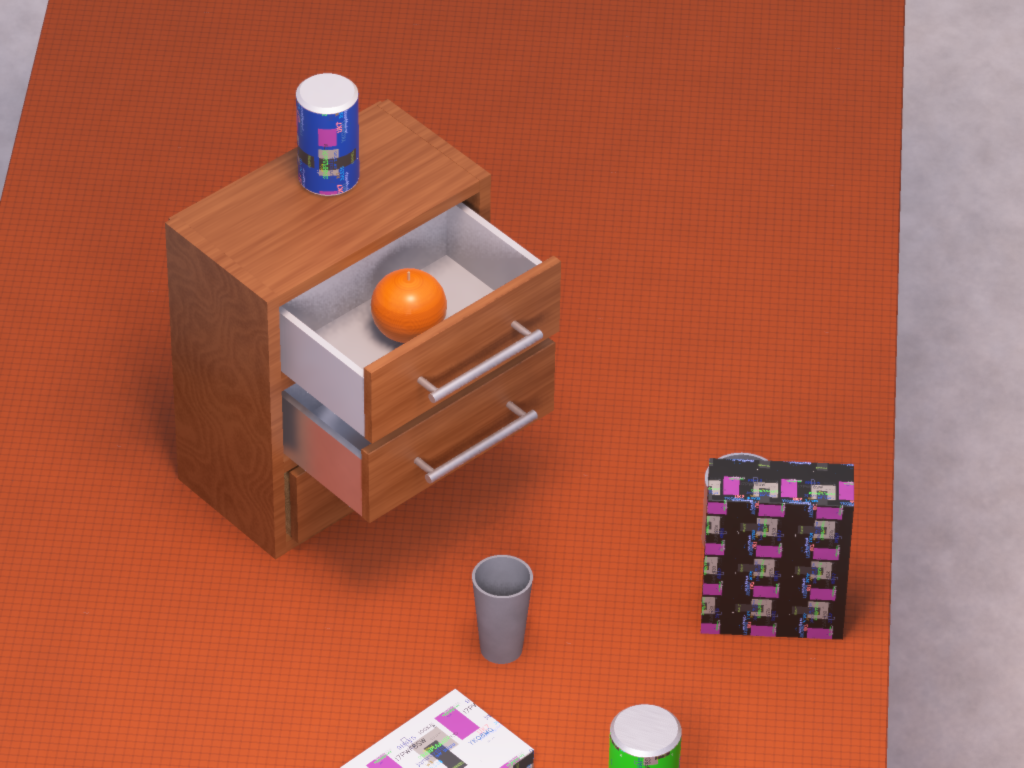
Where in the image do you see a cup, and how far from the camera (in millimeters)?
[502,606], 4978 millimeters

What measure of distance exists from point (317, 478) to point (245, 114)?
2.639ft

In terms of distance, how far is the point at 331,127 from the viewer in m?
4.962

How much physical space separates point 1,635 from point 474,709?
532 millimetres

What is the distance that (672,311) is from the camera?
5.470 meters

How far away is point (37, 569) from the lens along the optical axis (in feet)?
16.888

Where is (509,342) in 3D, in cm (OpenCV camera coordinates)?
(-0.3, -4.4, 500.0)

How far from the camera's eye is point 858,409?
17.557ft

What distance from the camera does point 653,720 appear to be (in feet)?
15.886

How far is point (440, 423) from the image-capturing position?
5.002 meters

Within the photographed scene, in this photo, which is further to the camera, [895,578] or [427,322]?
[895,578]

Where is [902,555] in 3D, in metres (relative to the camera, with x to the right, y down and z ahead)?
(0.510, 0.224, 6.119)

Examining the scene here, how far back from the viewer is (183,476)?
17.196 ft

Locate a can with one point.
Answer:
(327, 134)

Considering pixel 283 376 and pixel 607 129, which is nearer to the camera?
pixel 283 376

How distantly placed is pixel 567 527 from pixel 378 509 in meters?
0.286

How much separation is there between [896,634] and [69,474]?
1.265 meters

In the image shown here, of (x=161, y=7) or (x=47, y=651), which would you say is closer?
(x=47, y=651)

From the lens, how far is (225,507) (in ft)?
17.052
